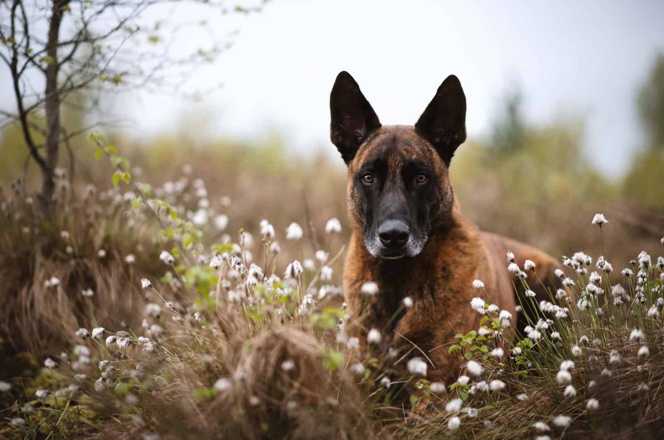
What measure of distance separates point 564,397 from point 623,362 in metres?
0.38

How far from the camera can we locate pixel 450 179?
3965mm

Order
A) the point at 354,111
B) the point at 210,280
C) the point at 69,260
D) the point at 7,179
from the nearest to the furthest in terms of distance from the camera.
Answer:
1. the point at 210,280
2. the point at 354,111
3. the point at 69,260
4. the point at 7,179

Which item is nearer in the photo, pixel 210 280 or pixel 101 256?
pixel 210 280

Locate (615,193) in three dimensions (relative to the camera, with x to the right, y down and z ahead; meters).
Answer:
(8.72, -0.82, 14.32)

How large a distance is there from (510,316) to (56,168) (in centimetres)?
512

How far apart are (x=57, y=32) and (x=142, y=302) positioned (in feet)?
9.42

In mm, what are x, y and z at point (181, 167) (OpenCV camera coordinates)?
(-3659, -1283, 11281)

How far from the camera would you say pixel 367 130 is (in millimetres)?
3939

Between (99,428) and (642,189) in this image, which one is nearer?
(99,428)

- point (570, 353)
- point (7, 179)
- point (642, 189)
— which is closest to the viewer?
point (570, 353)

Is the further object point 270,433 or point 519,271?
point 519,271

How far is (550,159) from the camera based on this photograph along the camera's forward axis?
18.3m

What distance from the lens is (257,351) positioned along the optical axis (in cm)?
229

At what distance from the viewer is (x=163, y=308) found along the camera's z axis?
4.49 meters

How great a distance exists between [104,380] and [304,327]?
1.30 meters

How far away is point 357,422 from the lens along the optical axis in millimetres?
2381

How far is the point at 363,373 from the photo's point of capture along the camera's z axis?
2.85m

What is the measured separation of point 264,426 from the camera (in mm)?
2092

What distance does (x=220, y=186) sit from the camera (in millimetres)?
10945

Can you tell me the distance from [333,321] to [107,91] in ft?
11.5

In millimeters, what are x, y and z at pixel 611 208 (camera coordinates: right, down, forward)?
(6281, -265, 10438)

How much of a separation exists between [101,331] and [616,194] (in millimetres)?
15292
